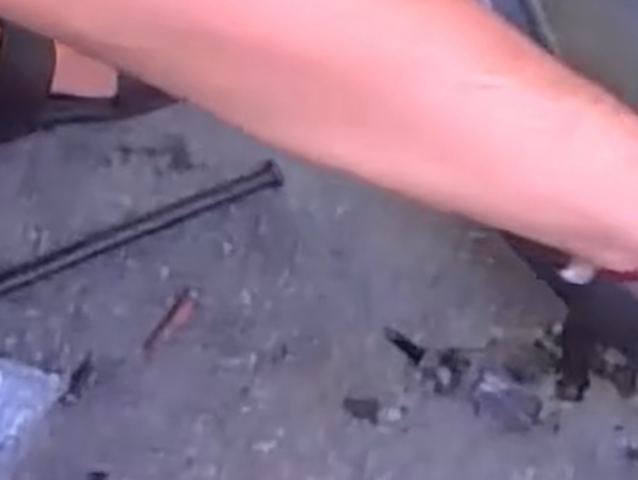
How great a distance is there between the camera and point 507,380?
787 millimetres

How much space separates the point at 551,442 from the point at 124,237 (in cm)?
32.8

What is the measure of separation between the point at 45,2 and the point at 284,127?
0.089m

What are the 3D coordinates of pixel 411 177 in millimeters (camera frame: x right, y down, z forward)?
(31, -21, 399)

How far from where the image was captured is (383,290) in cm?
80.2

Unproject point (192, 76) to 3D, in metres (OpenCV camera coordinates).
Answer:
(-0.040, -0.052, 0.370)

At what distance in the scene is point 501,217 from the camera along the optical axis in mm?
414

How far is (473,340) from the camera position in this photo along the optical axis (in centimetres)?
79.4

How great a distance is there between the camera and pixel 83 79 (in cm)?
81.7

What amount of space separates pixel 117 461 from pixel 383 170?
432mm

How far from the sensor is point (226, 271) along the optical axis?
0.813 m

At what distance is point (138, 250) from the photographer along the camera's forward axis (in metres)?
0.818

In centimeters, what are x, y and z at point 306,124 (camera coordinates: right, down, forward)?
(-0.4, -3.8, 38.4)

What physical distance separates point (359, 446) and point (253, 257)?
0.152m

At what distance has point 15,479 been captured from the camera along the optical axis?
2.497 ft

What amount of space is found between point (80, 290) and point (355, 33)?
0.492 meters

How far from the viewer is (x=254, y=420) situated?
0.772 metres

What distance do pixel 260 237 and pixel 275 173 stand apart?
47 millimetres
